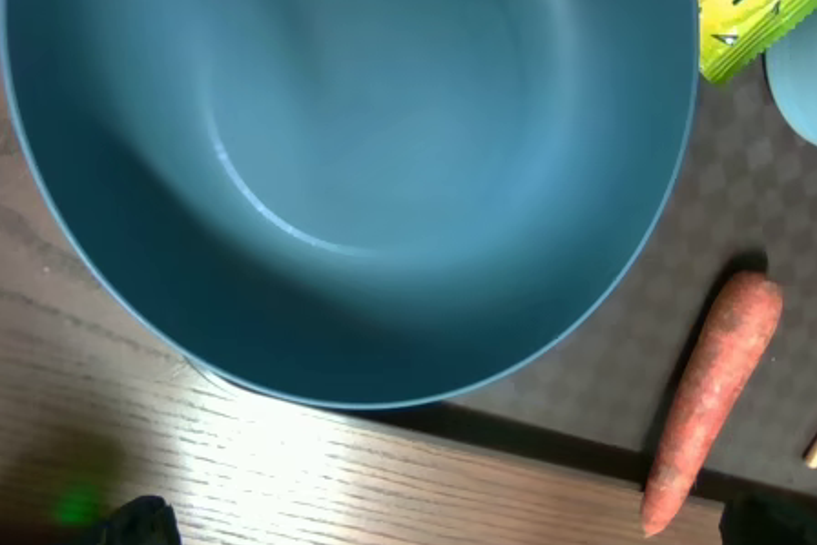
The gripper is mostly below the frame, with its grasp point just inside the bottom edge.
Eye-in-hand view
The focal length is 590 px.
Q: Is the gap between the fingertips and the yellow-green snack packet smaller than 90 mm? Return a boolean.
A: false
Q: Would the carrot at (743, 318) remain out ahead of the end effector after it moves 360 mm forward? Return a boolean.
A: false
Q: sideways offset the carrot vs gripper
A: right 132 mm
